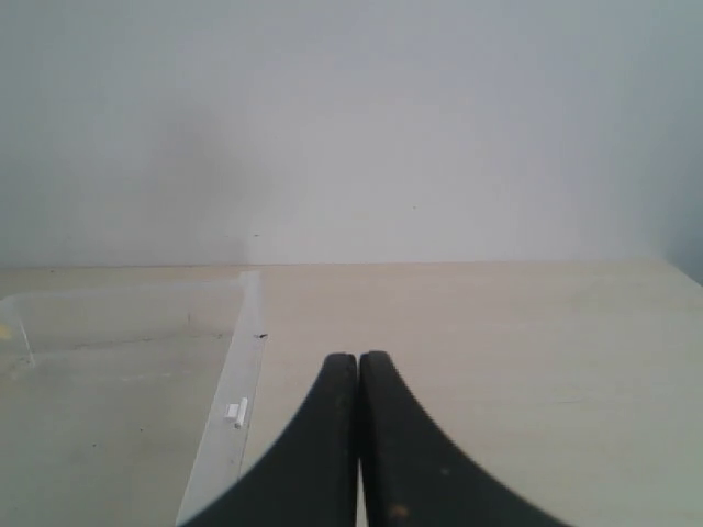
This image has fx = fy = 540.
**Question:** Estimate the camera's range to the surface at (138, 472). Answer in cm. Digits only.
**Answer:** 38.7

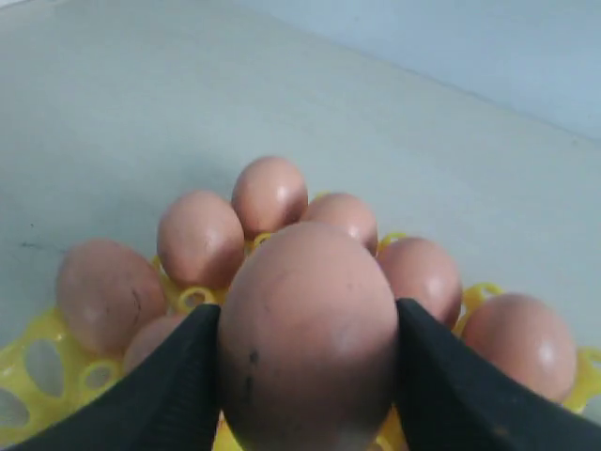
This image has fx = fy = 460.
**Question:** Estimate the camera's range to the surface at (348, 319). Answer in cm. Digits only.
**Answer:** 9.3

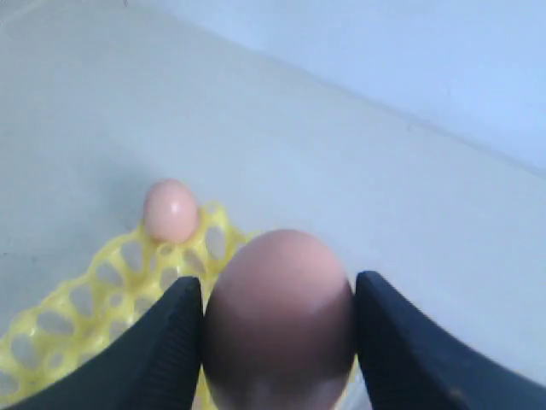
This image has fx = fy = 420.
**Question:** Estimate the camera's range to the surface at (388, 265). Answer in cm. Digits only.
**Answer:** 35.2

